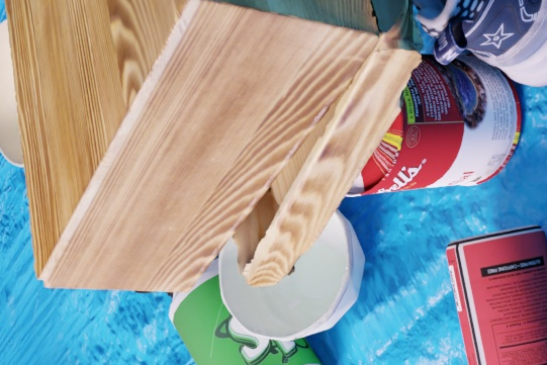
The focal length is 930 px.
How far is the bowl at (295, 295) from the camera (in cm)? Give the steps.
Endpoints: (221, 300), (364, 261)
Actual size: about 11.3 cm
Apparent size = sqrt((364 - 221)^2 + (300 - 261)^2) = 148 px
Distance = focal length * actual size / apparent size = 930 * 11.3 / 148 = 71.0 cm
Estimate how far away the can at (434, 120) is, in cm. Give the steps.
Endpoints: (348, 195), (516, 89)
Actual size: about 12.5 cm
Apparent size = sqrt((516 - 348)^2 + (195 - 89)^2) = 199 px
Distance = focal length * actual size / apparent size = 930 * 12.5 / 199 = 58.4 cm
